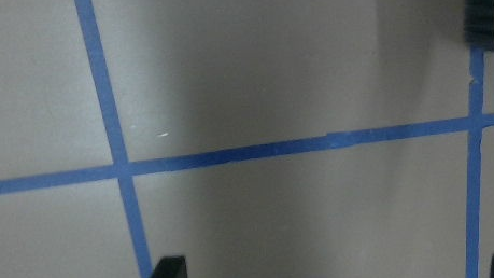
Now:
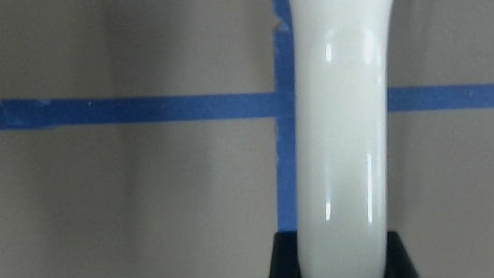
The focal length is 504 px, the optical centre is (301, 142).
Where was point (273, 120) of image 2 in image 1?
[467, 132]
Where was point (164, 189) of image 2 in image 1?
[406, 176]
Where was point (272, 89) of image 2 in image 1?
[467, 115]
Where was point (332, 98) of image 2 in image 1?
out of view
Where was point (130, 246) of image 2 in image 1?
[385, 211]
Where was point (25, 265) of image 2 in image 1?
[327, 227]
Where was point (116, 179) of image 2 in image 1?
[381, 172]
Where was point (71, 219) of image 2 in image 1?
[355, 197]
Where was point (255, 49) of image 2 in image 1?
[459, 94]
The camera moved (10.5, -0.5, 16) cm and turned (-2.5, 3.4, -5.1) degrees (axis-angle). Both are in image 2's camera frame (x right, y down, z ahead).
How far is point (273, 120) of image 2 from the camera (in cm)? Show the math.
Same point in image 1: (467, 132)
Lens distortion: small
Corrected for the turn = (467, 132) rotated by (2.5, -3.4, 5.1) degrees = (436, 124)
Parallax in x = 436 - 273 = 163 px
Pixels from centre = 436 - 301 = 135 px
Depth = (focal length * move right - pixels from centre * move ahead) / parallax = (504 * 10.5 - 135 * 16) / 163 = (5292 - 2160) / 163 = 3132 / 163 = 19.2 cm
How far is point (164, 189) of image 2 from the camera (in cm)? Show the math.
Same point in image 1: (406, 176)
Lens distortion: small
Corrected for the turn = (406, 176) rotated by (2.5, -3.4, 5.1) degrees = (373, 162)
Parallax in x = 373 - 164 = 209 px
Pixels from centre = 373 - 301 = 72 px
Depth = (focal length * move right - pixels from centre * move ahead) / parallax = (504 * 10.5 - 72 * 16) / 209 = (5292 - 1152) / 209 = 4140 / 209 = 19.8 cm
